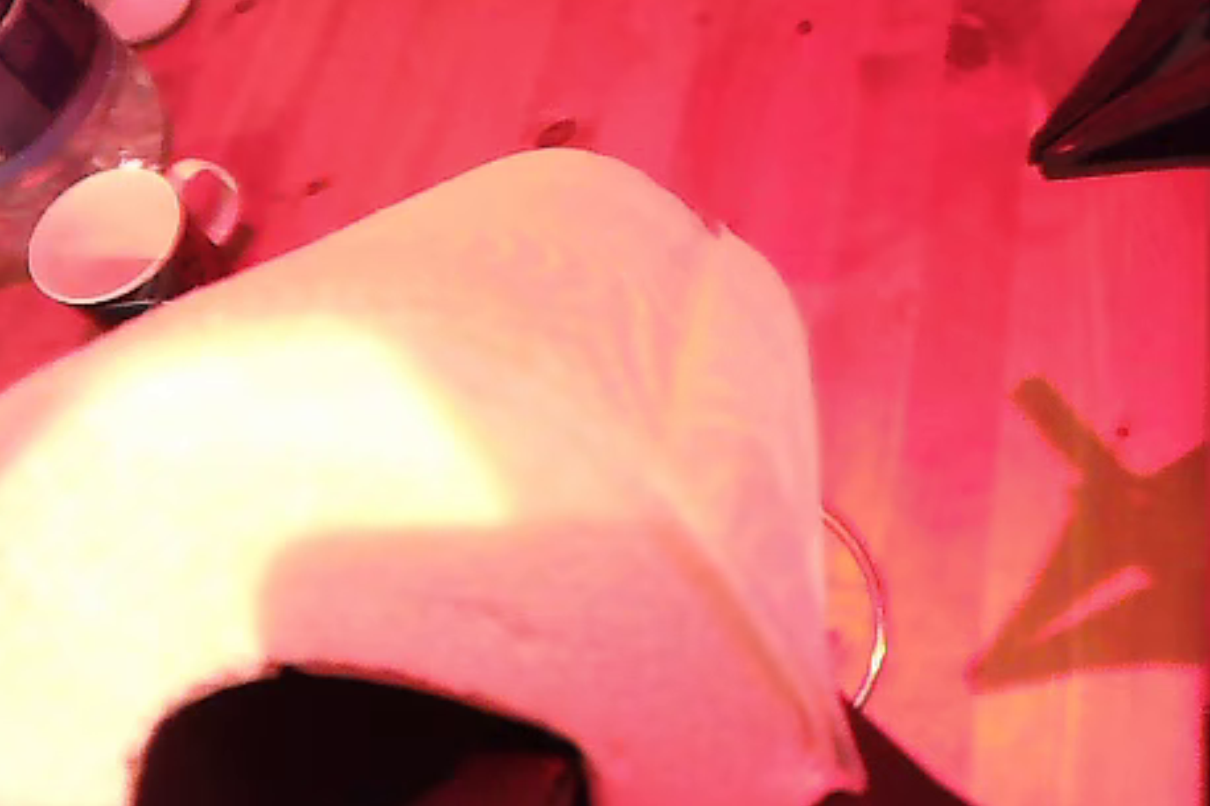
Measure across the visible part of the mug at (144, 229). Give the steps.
Real size ≈ 11.7 cm
Edge pixels: (34, 282), (237, 186)
Size in the image = √((237 - 34)² + (282 - 186)²) = 225 px
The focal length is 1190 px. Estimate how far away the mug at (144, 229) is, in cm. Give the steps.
Distance = focal length × real size / size in the image = 1190 × 11.7 / 225 = 61.9 cm
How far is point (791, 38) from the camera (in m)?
0.68
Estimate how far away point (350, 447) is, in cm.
8.9
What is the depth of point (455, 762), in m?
0.11
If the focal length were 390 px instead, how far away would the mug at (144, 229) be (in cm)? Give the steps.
Distance = focal length × real size / size in the image = 390 × 11.7 / 225 = 20.3 cm
